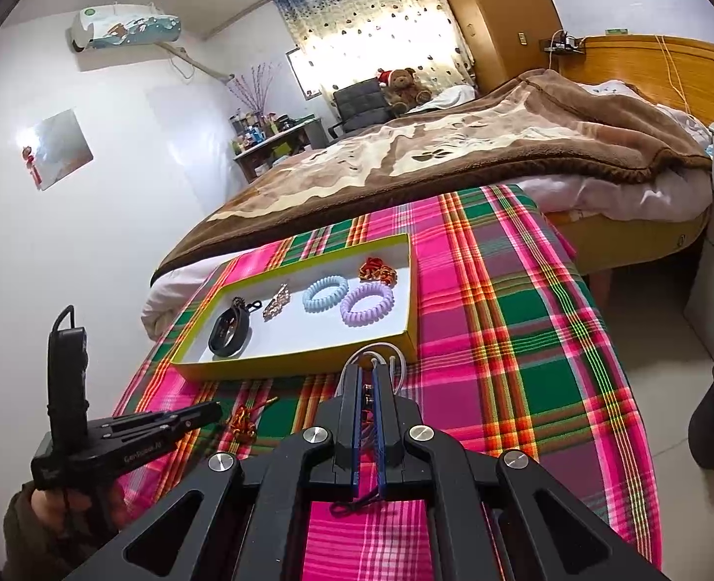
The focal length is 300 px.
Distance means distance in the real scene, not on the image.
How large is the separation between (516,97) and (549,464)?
1.70 meters

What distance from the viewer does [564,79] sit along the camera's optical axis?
3.219 ft

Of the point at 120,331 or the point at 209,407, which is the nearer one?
the point at 209,407

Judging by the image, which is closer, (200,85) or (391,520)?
(391,520)

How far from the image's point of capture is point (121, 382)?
3.640 ft

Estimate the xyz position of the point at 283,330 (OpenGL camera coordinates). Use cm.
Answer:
(-7.9, -4.3, -31.8)

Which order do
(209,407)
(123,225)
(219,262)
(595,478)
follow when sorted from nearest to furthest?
(595,478) < (209,407) < (219,262) < (123,225)

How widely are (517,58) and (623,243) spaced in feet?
5.19

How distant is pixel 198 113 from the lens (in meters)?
1.92

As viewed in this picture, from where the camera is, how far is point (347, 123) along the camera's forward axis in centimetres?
230.2

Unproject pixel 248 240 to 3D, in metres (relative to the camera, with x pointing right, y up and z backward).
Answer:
(-0.267, 0.124, -0.711)

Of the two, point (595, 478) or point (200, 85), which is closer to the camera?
point (595, 478)

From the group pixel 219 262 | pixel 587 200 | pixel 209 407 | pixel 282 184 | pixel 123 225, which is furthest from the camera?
pixel 123 225

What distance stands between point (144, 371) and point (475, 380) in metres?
0.45

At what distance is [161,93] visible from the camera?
1.51 meters

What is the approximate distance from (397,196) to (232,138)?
2425 mm

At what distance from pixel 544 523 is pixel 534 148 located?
0.61 m

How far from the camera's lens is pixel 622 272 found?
1.931 ft

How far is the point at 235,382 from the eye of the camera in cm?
28.2

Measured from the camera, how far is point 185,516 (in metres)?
0.05

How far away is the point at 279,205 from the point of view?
91.9cm

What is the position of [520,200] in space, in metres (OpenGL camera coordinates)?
(0.210, 0.117, -0.338)

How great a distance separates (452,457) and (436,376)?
146 mm
